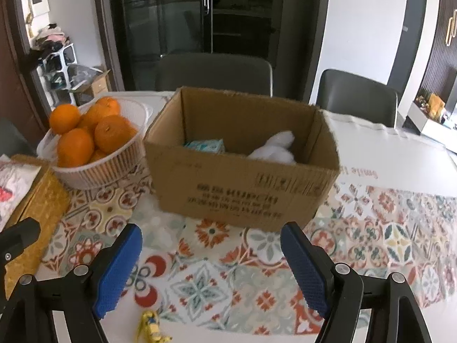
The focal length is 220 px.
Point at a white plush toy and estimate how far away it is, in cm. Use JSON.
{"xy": [277, 151], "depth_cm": 31.6}
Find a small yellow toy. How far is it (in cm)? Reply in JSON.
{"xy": [151, 331], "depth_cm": 19.6}
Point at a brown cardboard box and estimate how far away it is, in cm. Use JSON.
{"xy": [242, 193], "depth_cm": 26.0}
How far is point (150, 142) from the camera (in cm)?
23.9
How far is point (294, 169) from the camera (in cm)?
21.3
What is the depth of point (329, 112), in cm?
62.7
